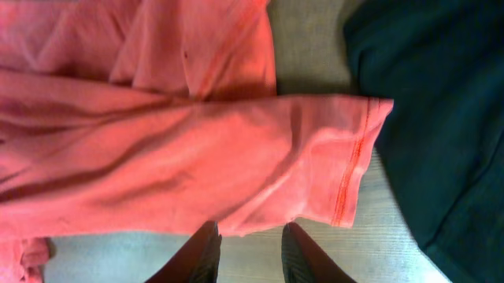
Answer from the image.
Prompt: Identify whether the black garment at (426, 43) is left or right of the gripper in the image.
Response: right

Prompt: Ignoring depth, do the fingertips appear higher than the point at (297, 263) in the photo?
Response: yes

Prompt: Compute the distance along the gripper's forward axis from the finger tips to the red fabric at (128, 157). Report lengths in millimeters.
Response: 126 millimeters

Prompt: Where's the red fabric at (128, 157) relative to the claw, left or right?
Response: left

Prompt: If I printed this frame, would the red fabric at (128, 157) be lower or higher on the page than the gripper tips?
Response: higher

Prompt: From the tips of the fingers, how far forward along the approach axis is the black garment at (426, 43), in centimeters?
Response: 9 centimeters

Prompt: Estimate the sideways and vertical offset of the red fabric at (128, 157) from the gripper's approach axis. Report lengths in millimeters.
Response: left by 108 millimeters, down by 36 millimeters

